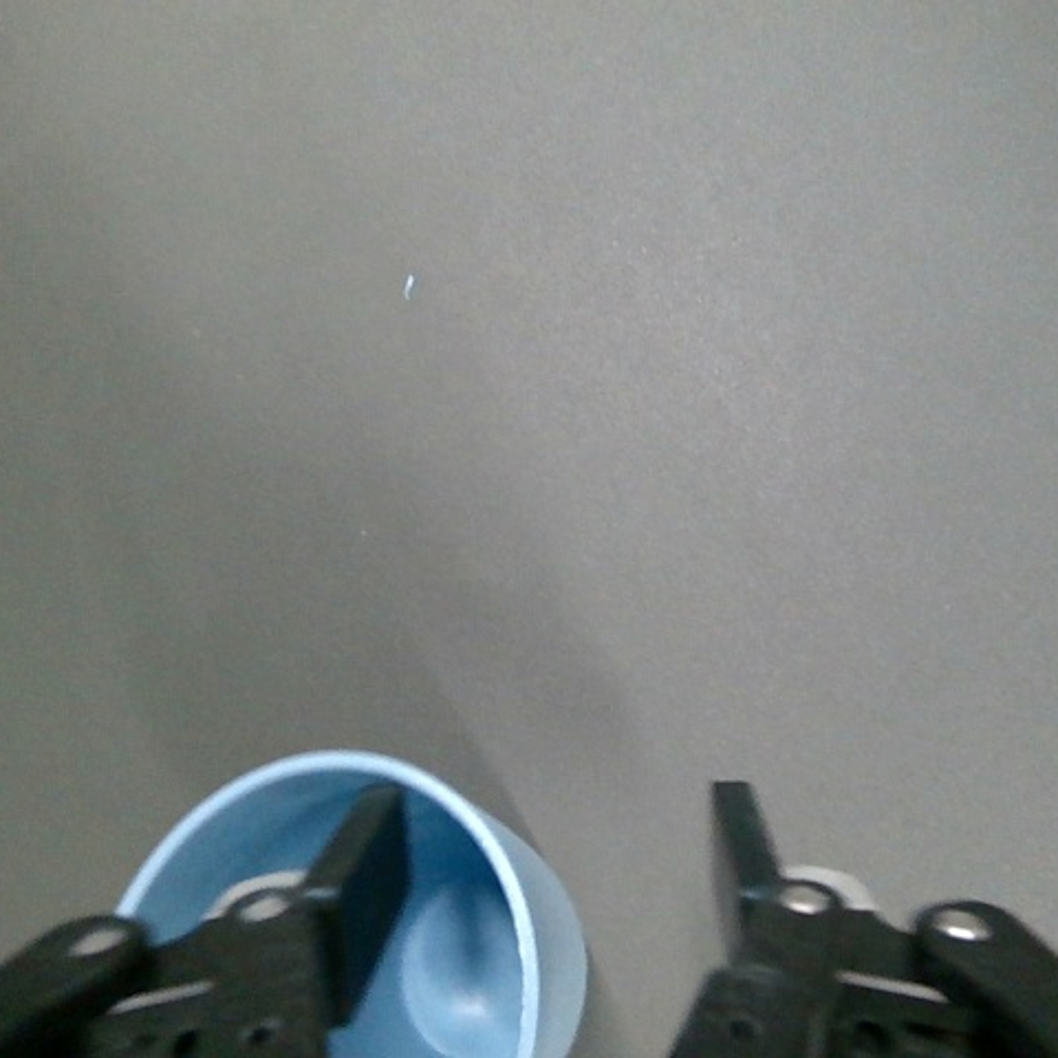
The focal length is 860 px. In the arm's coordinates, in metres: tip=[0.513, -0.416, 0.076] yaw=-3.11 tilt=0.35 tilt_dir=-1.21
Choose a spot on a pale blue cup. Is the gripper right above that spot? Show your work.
Pale blue cup: at (481, 975)
Where the gripper would land: (613, 825)
Offset right in the image ≈ -0.034 m
Offset up in the image ≈ -0.036 m
Image right, in the arm's axes = (cos(yaw), sin(yaw)) = (cos(-3.11), sin(-3.11)) = (-1.000, -0.032)
Image up, in the arm's axes = (-sin(yaw), cos(yaw)) = (0.032, -1.000)
Move = offset right × image right + offset up × image up = -0.034 × (-1.000, -0.032) + (-0.036) × (0.032, -1.000) = (0.033, 0.037) m
New position = tip + move = (0.513, -0.416) + (0.033, 0.037) = (0.546, -0.379) m
Distance to move = √(0.033² + 0.037²) = 0.050 m
Lined up (within 0.02 m)? 0.050 ≥ 0.02, so no
